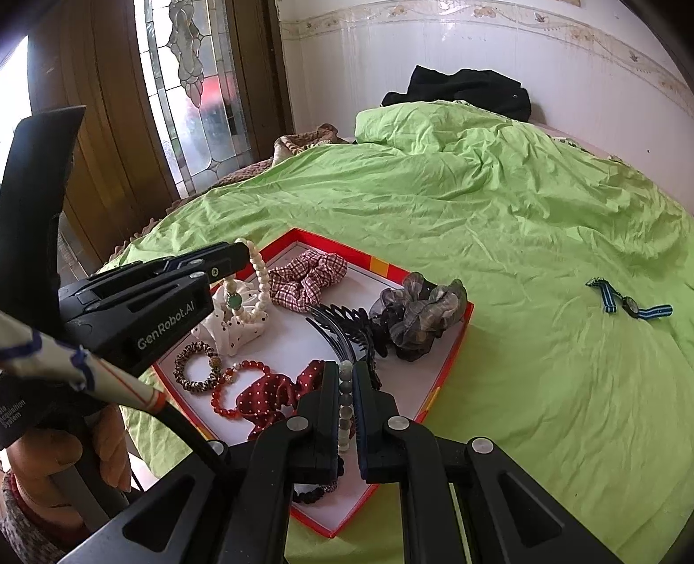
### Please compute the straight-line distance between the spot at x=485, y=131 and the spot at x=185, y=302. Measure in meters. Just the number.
0.629

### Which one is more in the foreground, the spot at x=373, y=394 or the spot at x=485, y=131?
spot at x=373, y=394

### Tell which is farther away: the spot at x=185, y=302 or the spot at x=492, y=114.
spot at x=492, y=114

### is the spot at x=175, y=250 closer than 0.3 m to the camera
No.

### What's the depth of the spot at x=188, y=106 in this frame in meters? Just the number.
0.707

